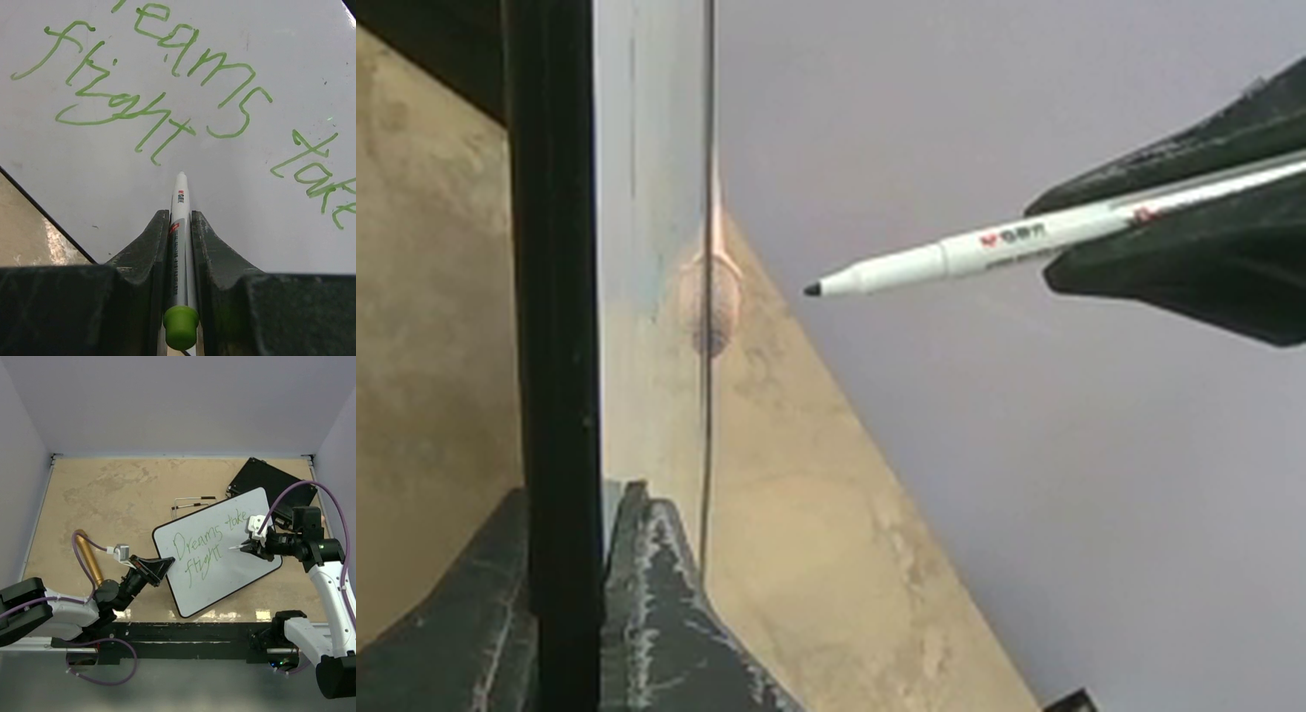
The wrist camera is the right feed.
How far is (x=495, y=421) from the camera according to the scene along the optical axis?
0.456 metres

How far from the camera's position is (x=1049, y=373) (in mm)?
759

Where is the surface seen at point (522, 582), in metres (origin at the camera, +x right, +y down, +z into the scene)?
(-0.024, 0.018, 0.103)

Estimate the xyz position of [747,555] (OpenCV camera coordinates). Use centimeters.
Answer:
(-3.6, 8.2, 55.8)

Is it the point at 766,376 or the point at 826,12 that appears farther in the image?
the point at 826,12

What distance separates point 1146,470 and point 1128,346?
6.7 centimetres

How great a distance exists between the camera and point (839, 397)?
0.749 metres

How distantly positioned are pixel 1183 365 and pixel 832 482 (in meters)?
0.202

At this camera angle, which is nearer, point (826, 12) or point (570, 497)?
point (570, 497)

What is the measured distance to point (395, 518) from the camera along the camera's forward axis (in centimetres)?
38.3

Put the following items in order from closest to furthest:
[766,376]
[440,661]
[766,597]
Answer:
1. [440,661]
2. [766,597]
3. [766,376]

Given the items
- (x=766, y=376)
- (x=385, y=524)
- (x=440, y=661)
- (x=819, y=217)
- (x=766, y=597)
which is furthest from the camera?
(x=819, y=217)

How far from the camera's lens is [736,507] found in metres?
0.574

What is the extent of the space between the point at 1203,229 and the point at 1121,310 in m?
0.433

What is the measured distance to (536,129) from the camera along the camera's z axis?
0.317 feet

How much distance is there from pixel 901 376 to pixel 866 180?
11.5 cm

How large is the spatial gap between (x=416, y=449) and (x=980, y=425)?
1.385 ft

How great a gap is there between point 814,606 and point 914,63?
334mm

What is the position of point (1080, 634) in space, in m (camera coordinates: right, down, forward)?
(0.135, 0.153, 0.766)

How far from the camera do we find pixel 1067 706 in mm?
761

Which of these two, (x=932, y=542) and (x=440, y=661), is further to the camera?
(x=932, y=542)

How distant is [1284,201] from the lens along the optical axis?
0.312m

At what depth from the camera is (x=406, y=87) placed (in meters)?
0.538
